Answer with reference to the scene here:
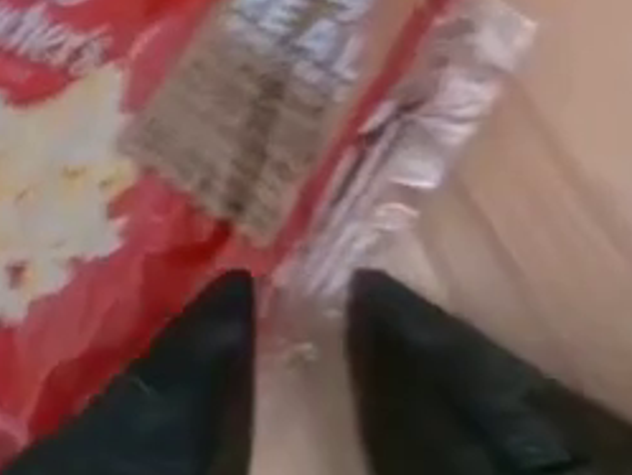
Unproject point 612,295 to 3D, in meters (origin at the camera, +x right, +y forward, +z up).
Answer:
(0.028, 0.082, -0.005)

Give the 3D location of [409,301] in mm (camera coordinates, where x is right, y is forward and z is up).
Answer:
(9, 87, -6)

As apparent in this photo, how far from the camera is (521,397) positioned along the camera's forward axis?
7.2 centimetres

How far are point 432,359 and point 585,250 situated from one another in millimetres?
19

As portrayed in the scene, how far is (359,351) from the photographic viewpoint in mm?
91

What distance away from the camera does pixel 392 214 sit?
0.090 metres

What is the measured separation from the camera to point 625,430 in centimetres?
6.8

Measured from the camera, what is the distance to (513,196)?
8.6 cm

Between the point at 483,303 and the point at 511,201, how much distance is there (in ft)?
0.035

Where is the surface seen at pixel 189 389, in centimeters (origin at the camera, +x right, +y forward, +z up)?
(-1.1, 7.1, -1.3)

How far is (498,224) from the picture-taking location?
0.285 feet

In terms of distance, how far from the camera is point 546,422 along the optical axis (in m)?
0.068

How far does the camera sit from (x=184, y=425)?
65 millimetres

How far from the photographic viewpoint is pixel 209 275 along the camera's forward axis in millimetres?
97
